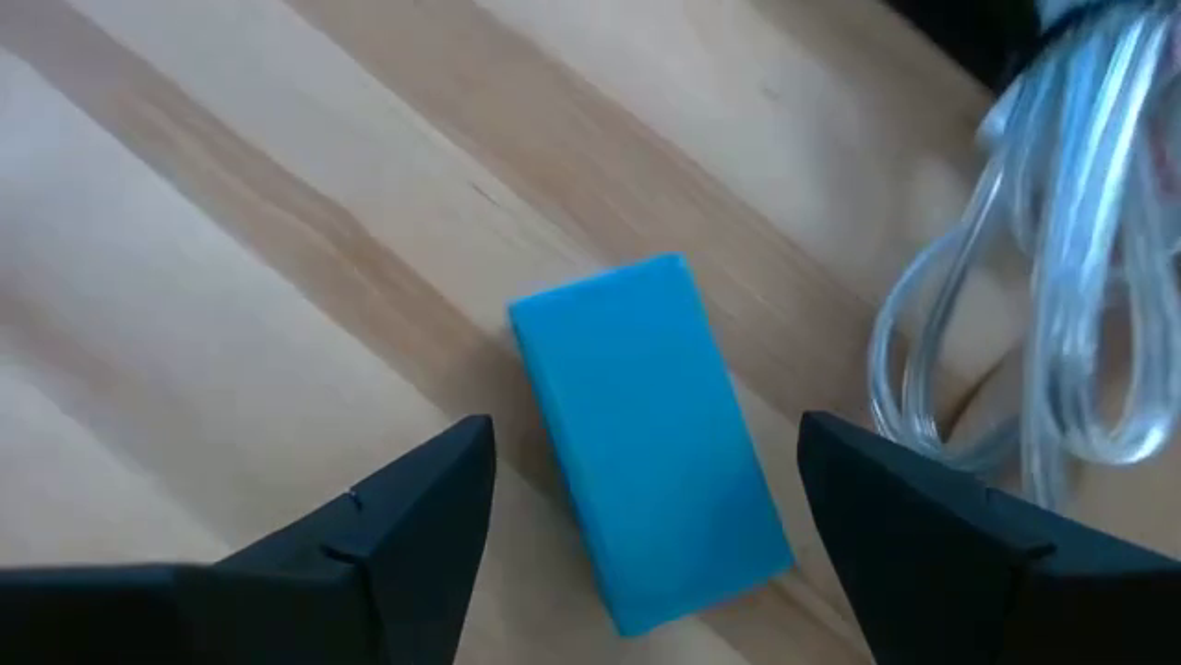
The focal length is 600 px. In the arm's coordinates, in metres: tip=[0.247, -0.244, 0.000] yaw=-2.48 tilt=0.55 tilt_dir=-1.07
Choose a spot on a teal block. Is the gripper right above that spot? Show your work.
Teal block: pixel (644, 444)
Where the gripper would land: (660, 433)
Gap right in the image ~ -0.004 m
Gap up in the image ~ -0.002 m
Image right, in the arm's axes = (cos(yaw), sin(yaw)) = (cos(-2.48), sin(-2.48)) = (-0.789, -0.614)
Image up, in the arm's axes = (-sin(yaw), cos(yaw)) = (0.614, -0.789)
Move = gap right * image right + gap up * image up = -0.004 * (-0.789, -0.614) + (-0.002) * (0.614, -0.789) = (0.002, 0.004) m
Goal = tip + move = (0.247, -0.244) + (0.002, 0.004) = (0.249, -0.240) m
Distance to move = sqrt(0.002**2 + 0.004**2) = 0.004 m
Lined up (within 0.02 m)? 0.004 < 0.02, so yes
